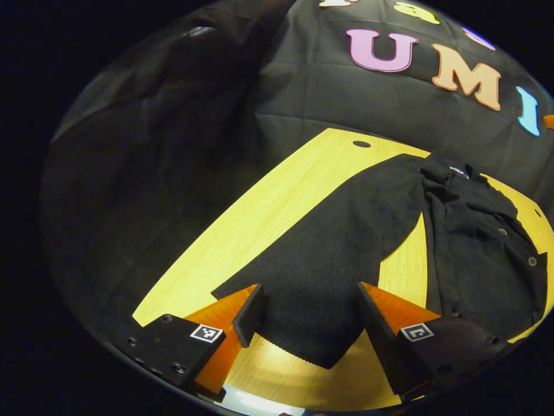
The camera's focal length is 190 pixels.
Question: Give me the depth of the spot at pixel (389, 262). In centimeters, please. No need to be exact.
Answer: 15 cm.

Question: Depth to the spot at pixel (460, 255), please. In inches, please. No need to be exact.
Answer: About 5 in from the camera.

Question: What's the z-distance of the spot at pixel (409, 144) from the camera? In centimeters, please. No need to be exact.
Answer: That's 57 cm.

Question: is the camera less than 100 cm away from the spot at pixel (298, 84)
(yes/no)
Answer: yes

